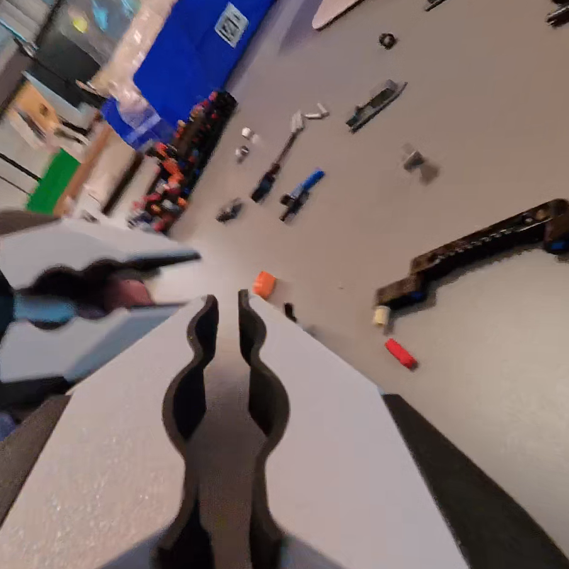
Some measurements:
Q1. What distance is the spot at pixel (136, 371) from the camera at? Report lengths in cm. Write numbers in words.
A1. Ten centimetres

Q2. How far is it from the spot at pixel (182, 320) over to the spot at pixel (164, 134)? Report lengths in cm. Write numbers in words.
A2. Sixty-four centimetres

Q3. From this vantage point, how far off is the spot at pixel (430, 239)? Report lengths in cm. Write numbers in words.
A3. Twenty-two centimetres

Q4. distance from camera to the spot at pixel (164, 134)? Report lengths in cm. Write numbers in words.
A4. Seventy-one centimetres

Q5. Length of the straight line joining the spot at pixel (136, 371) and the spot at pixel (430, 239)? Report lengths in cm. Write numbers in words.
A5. Fifteen centimetres

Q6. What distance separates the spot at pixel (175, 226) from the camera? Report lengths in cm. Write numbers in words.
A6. Fifty-three centimetres

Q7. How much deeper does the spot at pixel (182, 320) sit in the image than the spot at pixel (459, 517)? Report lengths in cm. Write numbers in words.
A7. Four centimetres

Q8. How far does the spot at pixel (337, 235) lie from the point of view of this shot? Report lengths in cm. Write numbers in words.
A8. Twenty-seven centimetres

